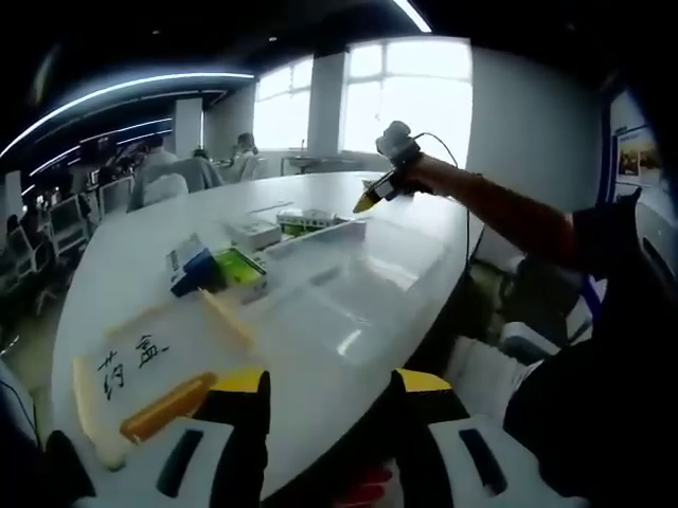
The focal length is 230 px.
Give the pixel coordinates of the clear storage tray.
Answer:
(355, 303)

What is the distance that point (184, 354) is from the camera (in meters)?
0.18

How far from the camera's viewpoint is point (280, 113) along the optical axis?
2.81 meters

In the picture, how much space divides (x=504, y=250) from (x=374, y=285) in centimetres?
215.1

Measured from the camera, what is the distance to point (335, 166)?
102.34 inches

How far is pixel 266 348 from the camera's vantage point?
8.61 inches

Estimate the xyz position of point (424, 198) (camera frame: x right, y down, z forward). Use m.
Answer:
(0.462, -0.372, 1.078)

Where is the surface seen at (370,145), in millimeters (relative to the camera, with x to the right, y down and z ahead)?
(381, -1403, 2253)

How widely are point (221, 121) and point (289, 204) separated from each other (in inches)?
188.62

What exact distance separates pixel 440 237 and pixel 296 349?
49.7 cm

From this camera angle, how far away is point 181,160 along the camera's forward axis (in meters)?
1.07

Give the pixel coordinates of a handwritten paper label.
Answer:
(132, 354)

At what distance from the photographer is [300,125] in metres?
2.70

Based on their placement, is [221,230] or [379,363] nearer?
[379,363]

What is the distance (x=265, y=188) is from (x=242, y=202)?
0.28 metres

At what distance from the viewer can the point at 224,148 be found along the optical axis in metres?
3.91

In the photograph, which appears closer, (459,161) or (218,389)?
(218,389)

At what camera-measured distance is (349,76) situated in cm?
197.6

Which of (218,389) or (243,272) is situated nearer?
(218,389)
